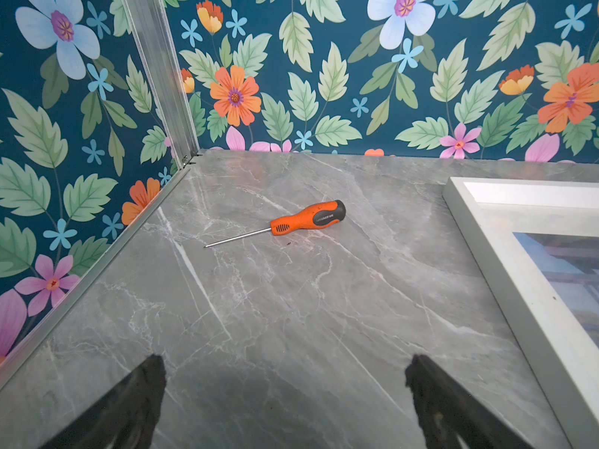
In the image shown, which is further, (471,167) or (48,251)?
(471,167)

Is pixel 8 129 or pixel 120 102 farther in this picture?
pixel 120 102

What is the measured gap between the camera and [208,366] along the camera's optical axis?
17.8 cm

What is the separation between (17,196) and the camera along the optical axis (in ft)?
0.788

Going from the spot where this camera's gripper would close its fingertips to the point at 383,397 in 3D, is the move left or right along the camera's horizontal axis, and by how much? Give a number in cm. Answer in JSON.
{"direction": "right", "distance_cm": 5.9}

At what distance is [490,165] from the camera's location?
381mm

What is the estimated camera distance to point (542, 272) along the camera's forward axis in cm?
23.9

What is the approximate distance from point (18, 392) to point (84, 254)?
18.0cm

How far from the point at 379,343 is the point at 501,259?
12.9 centimetres

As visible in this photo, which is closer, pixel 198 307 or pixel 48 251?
pixel 198 307

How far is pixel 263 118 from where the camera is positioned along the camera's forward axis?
466mm

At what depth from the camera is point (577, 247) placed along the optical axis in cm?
26.2

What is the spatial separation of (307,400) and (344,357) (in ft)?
0.123

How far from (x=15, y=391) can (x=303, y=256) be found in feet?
0.768

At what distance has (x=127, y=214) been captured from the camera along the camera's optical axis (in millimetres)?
374

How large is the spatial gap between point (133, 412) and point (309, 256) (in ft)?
0.630

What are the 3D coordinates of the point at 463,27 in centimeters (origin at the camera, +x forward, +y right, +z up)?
(35.3, 22.4, 25.2)

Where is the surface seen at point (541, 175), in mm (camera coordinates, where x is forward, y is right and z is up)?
(359, 335, 63)

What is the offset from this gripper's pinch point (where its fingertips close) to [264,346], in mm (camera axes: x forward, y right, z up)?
(95, -22, -35)

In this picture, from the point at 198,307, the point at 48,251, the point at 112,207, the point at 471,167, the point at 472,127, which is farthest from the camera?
the point at 472,127

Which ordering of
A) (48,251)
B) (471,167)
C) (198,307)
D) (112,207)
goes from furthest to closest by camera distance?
(471,167) → (112,207) → (48,251) → (198,307)

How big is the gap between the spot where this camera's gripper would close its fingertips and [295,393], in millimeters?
90

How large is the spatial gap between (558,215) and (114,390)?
1.402 feet

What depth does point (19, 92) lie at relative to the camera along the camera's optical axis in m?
0.237

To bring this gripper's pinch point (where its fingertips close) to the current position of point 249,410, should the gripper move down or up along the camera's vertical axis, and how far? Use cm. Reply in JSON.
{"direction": "down", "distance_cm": 6.0}

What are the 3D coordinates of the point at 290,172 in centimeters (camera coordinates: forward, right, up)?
(37.9, -1.6, 7.3)

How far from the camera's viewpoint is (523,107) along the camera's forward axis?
0.392 meters
